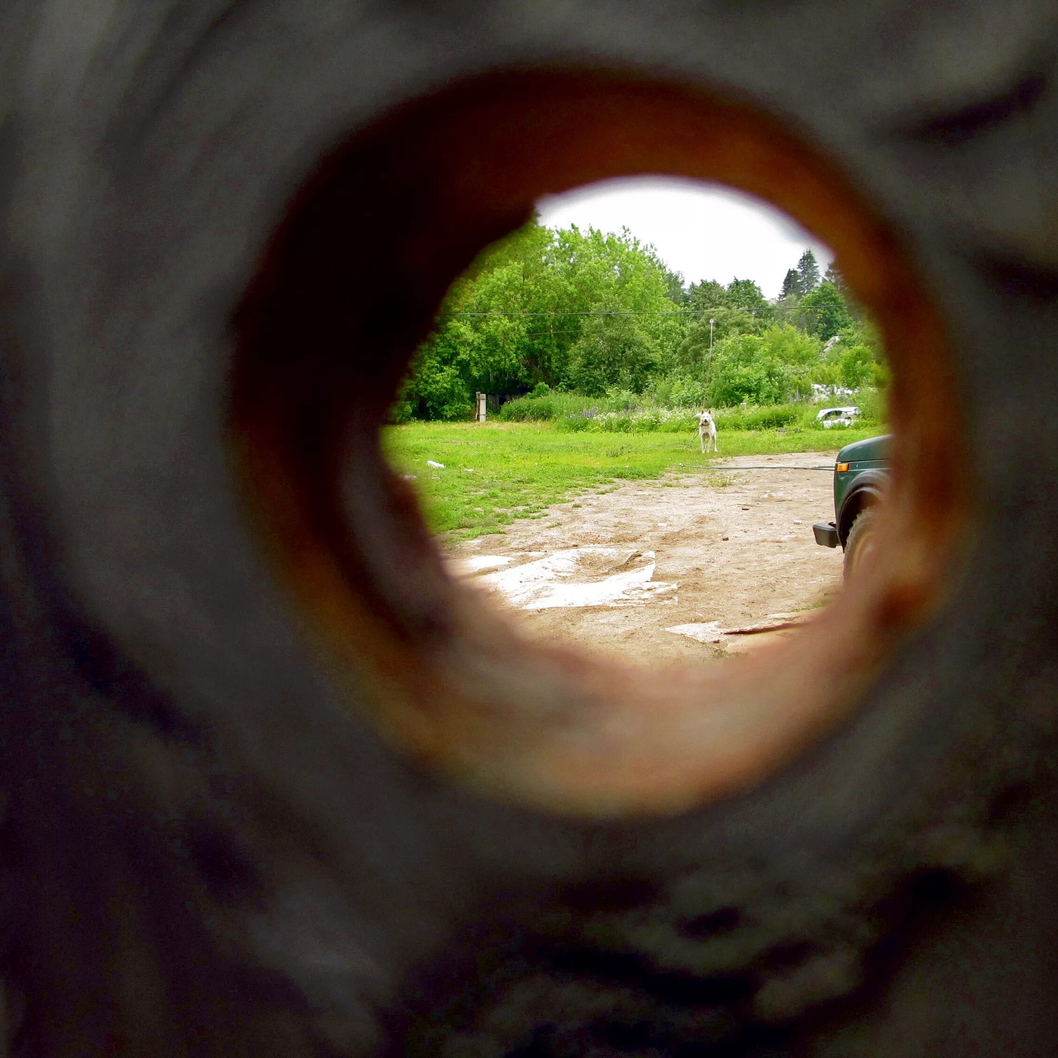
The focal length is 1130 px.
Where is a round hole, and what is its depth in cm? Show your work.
Position in the image: (380, 535)
Edges: (397, 117), (713, 794)
Size in pixels = sqrt((713 - 397)^2 + (794 - 117)^2) = 747 px
Actual size: about 4.0 cm
Distance from the camera = focal length * actual size / size in pixels = 1130 * 4.0 / 747 = 6.1 cm
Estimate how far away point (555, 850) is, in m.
0.060
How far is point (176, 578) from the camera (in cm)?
6.0
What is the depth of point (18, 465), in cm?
6.0
